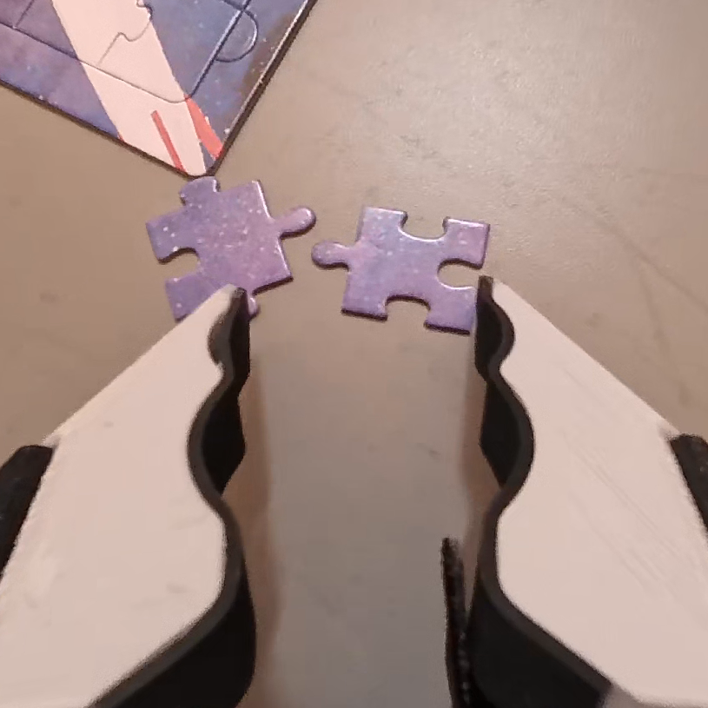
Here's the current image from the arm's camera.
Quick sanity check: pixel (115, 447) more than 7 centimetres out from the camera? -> Yes.
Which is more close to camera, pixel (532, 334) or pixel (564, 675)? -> Pixel (564, 675).
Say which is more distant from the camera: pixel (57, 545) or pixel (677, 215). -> Pixel (677, 215).
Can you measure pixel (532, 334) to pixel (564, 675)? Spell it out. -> Six centimetres.
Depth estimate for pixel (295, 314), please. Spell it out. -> Seventeen centimetres.
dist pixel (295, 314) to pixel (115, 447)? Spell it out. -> Eight centimetres.
